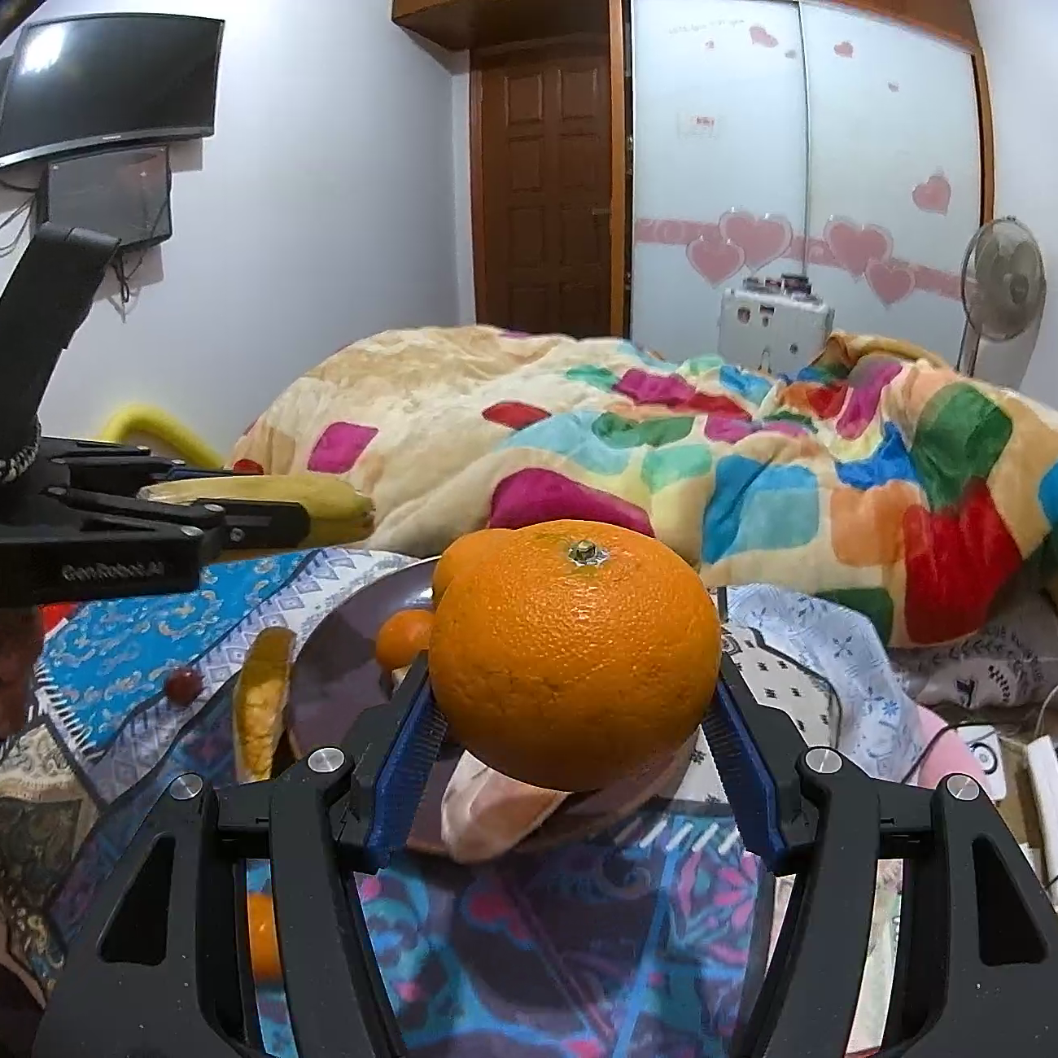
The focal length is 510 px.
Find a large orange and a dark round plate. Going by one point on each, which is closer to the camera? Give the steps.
Large orange: at (577, 648), depth ≈ 8.1 cm
Dark round plate: at (338, 677), depth ≈ 22.3 cm
Comparison: 8.1 < 22.3
Closer: large orange
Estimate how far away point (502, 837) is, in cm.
14.2
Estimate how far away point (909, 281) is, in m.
1.426
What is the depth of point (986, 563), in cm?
34.8
